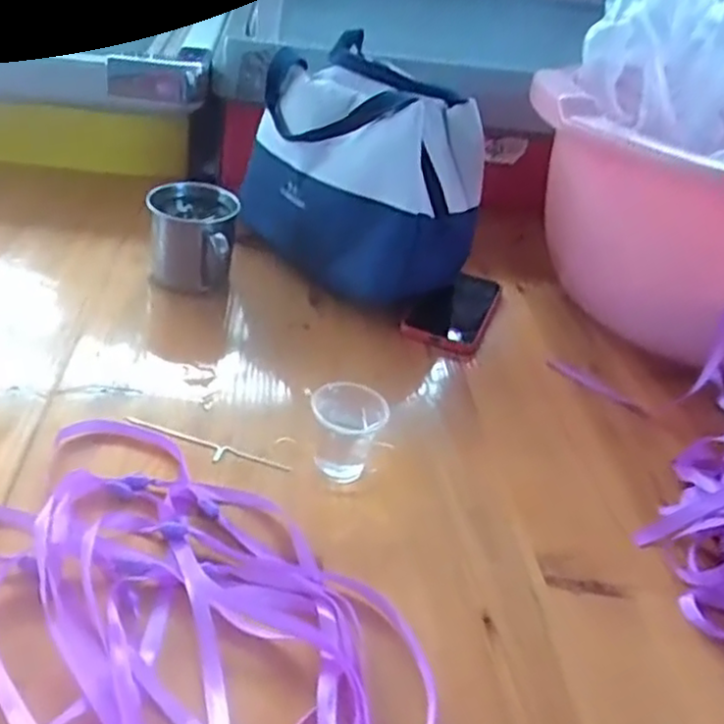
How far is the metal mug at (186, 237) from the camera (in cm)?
65.0
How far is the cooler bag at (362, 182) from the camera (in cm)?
68.2
